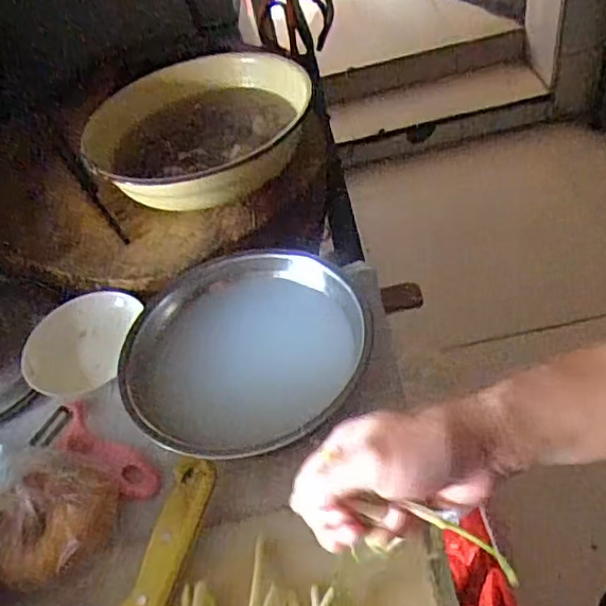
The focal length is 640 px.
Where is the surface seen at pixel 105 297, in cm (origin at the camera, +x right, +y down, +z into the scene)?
(-18.6, -0.5, 59.4)

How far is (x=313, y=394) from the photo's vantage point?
1.583 feet

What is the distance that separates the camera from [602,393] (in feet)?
1.007

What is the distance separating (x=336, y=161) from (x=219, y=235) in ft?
0.669

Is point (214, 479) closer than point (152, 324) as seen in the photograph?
Yes

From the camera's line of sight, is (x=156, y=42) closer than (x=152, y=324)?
No

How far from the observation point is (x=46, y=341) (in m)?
0.566

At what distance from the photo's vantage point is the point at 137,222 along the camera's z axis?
0.634m

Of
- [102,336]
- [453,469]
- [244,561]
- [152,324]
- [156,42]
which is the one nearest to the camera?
[453,469]

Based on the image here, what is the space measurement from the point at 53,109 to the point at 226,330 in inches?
17.05

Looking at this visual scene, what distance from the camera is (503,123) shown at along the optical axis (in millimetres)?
2072

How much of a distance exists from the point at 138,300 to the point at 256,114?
0.779 feet

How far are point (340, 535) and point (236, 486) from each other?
14.1 cm

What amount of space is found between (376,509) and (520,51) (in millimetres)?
2257

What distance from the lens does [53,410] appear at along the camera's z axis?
21.56 inches

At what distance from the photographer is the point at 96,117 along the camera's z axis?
0.756 meters

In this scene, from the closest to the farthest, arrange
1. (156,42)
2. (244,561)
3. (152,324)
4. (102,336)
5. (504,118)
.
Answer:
(244,561)
(152,324)
(102,336)
(156,42)
(504,118)

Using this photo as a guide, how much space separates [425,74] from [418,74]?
0.089 metres

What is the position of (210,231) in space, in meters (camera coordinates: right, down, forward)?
(-0.088, -0.068, 0.603)

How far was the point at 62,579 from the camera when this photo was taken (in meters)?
0.407

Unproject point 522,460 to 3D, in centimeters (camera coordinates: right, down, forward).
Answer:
(10.7, 7.6, 31.0)

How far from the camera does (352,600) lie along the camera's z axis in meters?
0.383

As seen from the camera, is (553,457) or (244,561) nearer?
(553,457)
